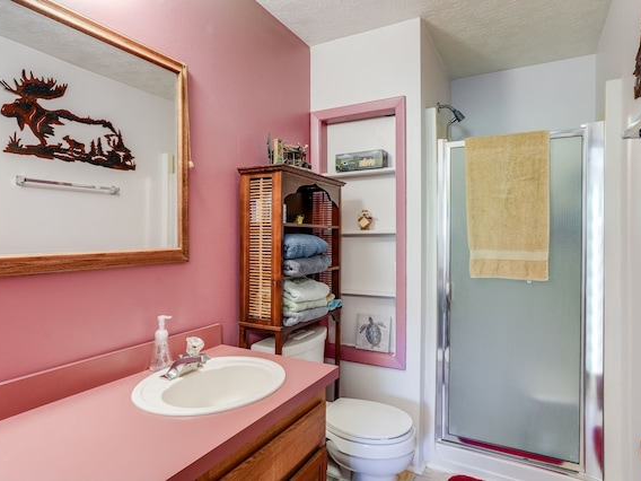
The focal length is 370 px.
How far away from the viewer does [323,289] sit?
1861mm

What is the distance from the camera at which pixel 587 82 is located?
256 centimetres

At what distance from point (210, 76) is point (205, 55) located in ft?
0.26

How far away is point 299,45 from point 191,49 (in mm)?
964

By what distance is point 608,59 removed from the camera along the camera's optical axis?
2.04 metres

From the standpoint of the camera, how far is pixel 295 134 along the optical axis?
7.26 feet

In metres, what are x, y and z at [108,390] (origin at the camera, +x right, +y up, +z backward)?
(-0.62, -0.44, -1.06)

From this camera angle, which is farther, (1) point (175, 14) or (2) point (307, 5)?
(2) point (307, 5)

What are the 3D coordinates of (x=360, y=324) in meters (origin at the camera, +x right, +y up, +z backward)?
(0.25, -0.52, -2.31)

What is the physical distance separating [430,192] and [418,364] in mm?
983

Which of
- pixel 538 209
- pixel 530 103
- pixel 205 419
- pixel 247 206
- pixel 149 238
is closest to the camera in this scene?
pixel 205 419

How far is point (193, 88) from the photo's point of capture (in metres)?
1.49

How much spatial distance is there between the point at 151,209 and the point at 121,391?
1.97ft

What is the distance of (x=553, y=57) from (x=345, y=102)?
1492 millimetres

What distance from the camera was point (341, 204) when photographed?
229cm

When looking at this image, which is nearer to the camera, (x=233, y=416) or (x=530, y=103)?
(x=233, y=416)

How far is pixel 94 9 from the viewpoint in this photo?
44.7 inches

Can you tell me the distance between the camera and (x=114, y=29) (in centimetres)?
119

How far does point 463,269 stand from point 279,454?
5.03 feet

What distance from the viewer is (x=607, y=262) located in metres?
1.83

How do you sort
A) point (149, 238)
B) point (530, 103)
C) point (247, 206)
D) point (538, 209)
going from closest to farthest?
point (149, 238), point (247, 206), point (538, 209), point (530, 103)

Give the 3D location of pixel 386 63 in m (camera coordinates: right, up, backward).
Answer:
(0.38, 1.02, -2.16)

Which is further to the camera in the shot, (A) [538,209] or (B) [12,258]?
(A) [538,209]
